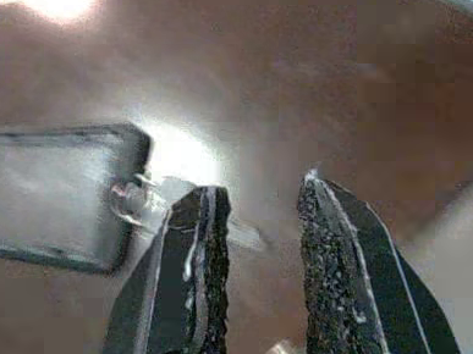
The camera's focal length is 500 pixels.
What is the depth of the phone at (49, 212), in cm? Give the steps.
Real size ≈ 6.9 cm
Edges: (40, 264), (64, 127)
Apparent size = sqrt((64 - 40)^2 + (264 - 127)^2) = 139 px
Distance from the camera = focal length * real size / apparent size = 500 * 6.9 / 139 = 24.8 cm
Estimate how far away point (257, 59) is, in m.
0.23
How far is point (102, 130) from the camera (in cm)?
24.5
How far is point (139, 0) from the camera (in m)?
0.27
